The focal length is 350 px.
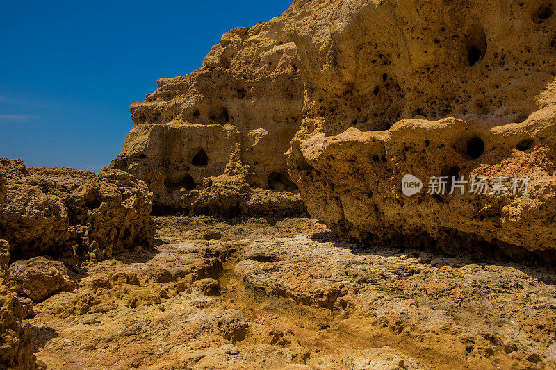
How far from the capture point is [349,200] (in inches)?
347

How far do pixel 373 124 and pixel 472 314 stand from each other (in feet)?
15.8

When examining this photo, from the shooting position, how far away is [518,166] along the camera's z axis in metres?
5.64

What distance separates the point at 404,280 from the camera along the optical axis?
5.91 m

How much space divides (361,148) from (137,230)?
602 cm

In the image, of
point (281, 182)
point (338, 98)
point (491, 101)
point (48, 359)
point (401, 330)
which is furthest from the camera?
point (281, 182)

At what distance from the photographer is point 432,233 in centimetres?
722

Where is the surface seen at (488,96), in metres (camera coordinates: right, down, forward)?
(3.84, -1.61, 6.34)

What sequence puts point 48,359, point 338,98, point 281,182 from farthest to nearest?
point 281,182
point 338,98
point 48,359

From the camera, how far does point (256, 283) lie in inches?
256

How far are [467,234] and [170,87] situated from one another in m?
15.1

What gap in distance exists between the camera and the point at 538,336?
414 centimetres

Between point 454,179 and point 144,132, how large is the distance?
13.4 meters

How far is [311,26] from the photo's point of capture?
374 inches

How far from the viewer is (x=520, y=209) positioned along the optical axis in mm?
5418

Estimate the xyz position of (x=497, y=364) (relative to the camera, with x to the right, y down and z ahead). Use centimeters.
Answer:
(245, 201, 390)

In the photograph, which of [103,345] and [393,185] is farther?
[393,185]

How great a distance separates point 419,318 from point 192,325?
3.07 metres

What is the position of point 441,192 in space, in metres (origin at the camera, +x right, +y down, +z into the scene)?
(3.15, 0.15, 6.71)

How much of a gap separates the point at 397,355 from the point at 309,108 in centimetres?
757

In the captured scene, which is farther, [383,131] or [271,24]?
[271,24]

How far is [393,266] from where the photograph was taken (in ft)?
21.5
